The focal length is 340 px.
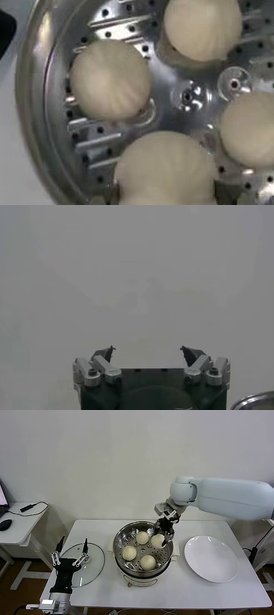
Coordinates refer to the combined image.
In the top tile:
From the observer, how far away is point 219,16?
305 millimetres

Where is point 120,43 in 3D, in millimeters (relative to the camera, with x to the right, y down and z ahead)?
(-14, -54, 311)

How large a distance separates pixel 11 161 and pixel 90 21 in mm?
245

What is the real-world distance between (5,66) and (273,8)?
83.6 centimetres

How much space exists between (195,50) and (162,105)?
6.6cm

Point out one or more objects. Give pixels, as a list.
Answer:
- baozi [165, 171]

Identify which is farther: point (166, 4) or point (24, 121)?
point (166, 4)

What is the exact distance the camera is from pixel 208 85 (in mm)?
346

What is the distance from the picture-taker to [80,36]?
0.345 meters

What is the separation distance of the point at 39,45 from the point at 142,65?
90mm

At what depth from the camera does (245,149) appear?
0.286m

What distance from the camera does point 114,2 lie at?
35.3cm

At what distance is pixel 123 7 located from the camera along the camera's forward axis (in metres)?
0.355

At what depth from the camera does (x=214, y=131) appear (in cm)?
33.7

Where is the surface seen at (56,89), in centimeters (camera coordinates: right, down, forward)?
(-7.7, -1.2, 33.1)

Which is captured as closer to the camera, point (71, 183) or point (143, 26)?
point (71, 183)

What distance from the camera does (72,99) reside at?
1.111ft
